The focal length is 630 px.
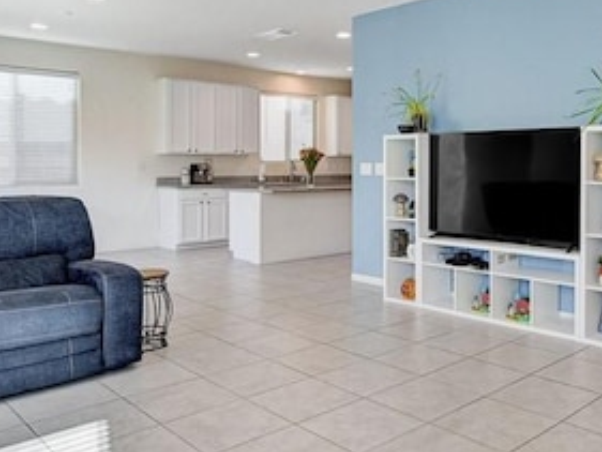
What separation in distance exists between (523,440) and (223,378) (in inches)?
71.9

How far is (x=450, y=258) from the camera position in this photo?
5.25 meters

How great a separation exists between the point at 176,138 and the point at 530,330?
20.4 ft

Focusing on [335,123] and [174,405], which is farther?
[335,123]

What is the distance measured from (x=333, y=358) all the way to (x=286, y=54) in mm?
5916

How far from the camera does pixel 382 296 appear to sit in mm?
5903

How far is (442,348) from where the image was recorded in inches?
168

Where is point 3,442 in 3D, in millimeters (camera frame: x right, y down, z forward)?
(-1330, 982, 3213)

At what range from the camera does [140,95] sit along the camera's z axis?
9.19 meters

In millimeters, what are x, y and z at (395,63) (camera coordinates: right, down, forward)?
(953, -1624, 6081)

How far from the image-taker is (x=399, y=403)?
3.32 m

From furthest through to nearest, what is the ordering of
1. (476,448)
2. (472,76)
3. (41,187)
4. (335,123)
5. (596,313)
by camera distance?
(335,123)
(41,187)
(472,76)
(596,313)
(476,448)

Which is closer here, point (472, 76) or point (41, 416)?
point (41, 416)

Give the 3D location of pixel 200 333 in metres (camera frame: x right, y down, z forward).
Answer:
(-0.71, 0.79, 4.93)

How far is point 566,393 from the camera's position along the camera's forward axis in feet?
10.9

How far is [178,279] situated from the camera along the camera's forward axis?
713 cm

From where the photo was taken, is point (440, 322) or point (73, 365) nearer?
point (73, 365)

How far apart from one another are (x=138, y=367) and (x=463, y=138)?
2.93 m

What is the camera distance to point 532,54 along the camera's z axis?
4.78 metres

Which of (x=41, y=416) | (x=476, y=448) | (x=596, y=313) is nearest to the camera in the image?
(x=476, y=448)

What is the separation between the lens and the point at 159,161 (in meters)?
9.49

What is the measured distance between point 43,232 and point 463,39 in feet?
11.9

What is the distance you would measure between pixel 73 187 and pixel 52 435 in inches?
237
